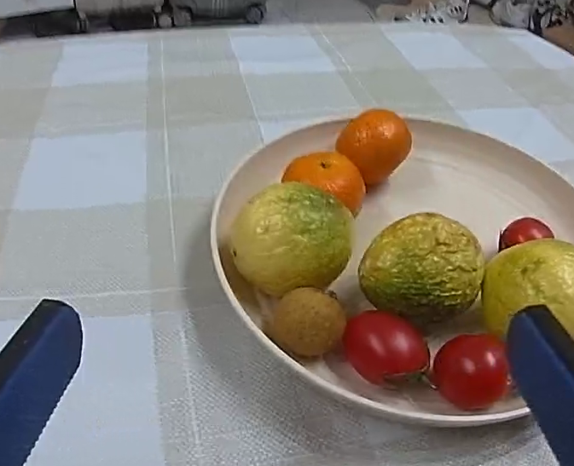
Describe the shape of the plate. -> The plate is round with a slightly raised rim.
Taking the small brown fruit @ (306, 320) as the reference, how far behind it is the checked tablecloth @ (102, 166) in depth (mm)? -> about 124 millimeters
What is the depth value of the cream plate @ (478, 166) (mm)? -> about 352 millimeters
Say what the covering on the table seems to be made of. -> It seems to be made of woven fabric.
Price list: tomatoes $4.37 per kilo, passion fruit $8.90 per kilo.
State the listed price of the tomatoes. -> The tomatoes are listed at $4.37 per kilo.
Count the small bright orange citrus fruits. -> Two fruits
